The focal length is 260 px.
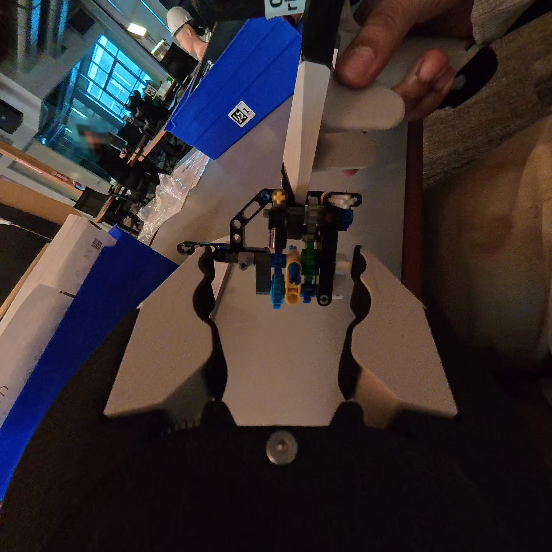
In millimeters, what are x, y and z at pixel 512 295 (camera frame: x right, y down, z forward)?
(147, 11, 155)

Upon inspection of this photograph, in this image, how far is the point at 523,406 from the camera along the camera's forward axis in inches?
5.60

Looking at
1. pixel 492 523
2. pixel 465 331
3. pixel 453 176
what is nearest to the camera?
pixel 492 523

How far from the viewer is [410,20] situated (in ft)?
0.415

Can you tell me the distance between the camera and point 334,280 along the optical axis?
0.135 m

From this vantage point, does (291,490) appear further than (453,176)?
No

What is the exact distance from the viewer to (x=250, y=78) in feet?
1.235

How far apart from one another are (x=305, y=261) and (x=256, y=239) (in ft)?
0.522

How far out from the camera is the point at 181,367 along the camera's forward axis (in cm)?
7.1

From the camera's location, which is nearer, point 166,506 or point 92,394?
point 166,506

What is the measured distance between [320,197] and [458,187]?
0.140 metres

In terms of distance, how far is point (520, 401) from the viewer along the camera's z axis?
0.144m

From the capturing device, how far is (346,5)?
0.138 m

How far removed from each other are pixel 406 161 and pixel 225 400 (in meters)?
0.224

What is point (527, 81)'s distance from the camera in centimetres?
85.4

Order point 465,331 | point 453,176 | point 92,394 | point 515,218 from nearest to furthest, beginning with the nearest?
point 92,394 < point 515,218 < point 465,331 < point 453,176

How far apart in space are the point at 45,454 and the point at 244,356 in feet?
0.537

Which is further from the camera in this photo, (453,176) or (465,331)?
(453,176)

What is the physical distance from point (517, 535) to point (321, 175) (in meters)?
0.250

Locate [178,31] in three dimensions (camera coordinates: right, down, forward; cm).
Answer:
(-62.6, -159.5, 167.7)

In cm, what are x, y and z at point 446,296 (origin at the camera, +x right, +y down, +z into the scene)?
(12.7, 1.4, 18.7)

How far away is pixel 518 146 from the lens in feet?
0.563

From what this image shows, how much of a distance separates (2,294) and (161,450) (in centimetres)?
52.5
